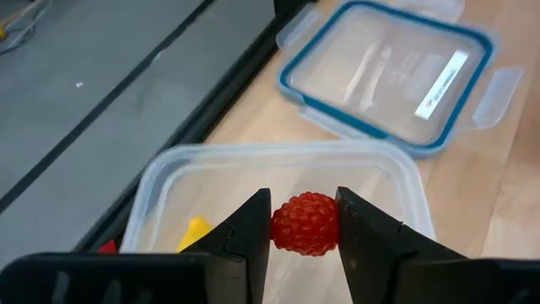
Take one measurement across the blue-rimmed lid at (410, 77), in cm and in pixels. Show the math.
Actual size ≈ 16.3 cm
Edges: (317, 33), (465, 103)
Apparent size = √((465 - 317)² + (103 - 33)²) = 164 px
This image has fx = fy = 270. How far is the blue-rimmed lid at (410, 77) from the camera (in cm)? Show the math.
Distance = focal length · actual size / apparent size = 270 · 16.3 / 164 = 26.8 cm
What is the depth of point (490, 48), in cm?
26.5
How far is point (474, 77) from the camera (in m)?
0.251
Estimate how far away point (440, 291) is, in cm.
4.2
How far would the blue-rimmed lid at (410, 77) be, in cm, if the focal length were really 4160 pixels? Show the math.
Distance = focal length · actual size / apparent size = 4160 · 16.3 / 164 = 413.5 cm
